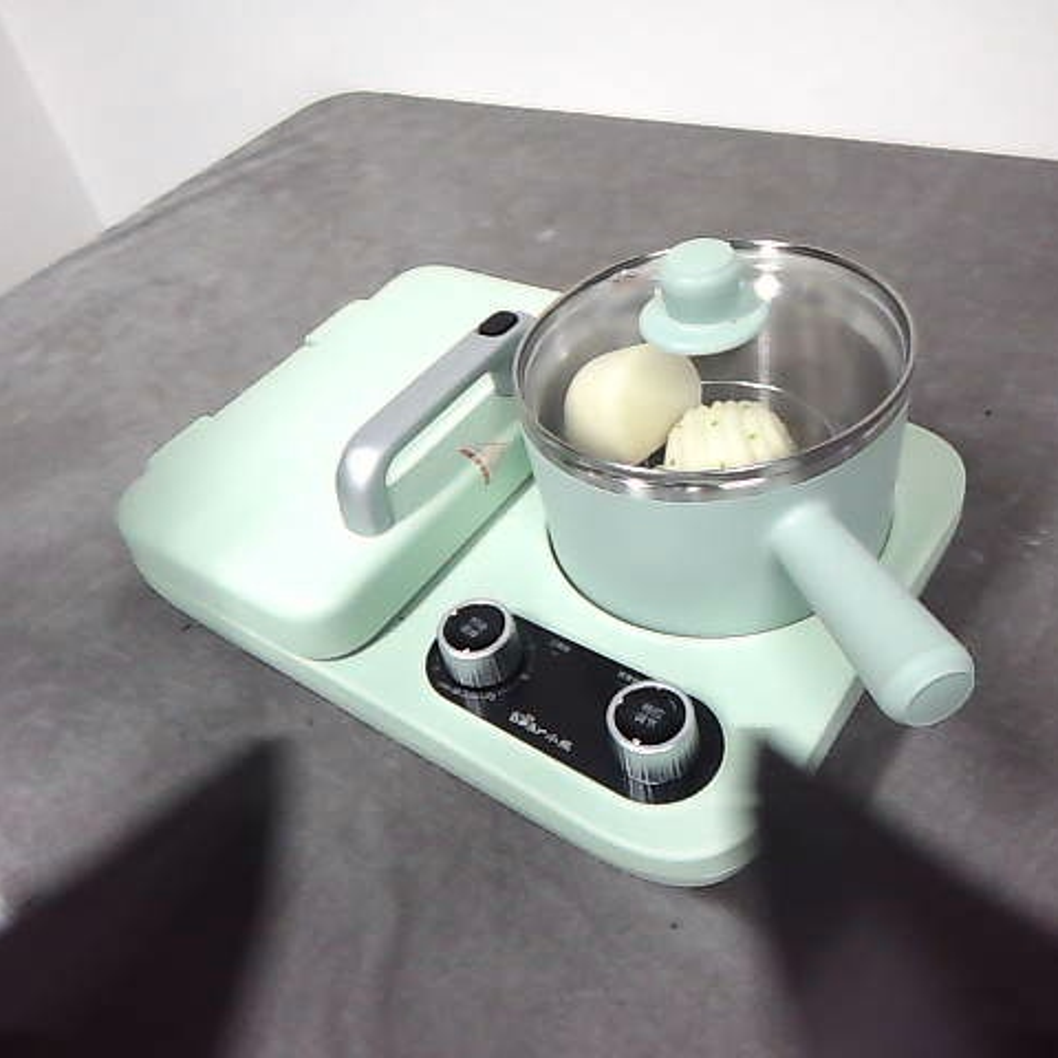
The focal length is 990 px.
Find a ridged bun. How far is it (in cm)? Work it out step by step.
Pixel: (730, 433)
Edges: (666, 442), (786, 428)
Size in the image = sqrt((786 - 666)^2 + (442 - 428)^2) = 121 px
Real size: about 4.9 cm
Distance from the camera = focal length * real size / size in the image = 990 * 4.9 / 121 = 40.1 cm
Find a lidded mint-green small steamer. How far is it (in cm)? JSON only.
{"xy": [710, 554], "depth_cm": 37.3}
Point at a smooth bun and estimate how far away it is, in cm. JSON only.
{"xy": [627, 402], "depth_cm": 43.6}
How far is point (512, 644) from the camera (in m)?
0.408
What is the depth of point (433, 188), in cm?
89.3
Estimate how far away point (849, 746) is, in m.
0.425
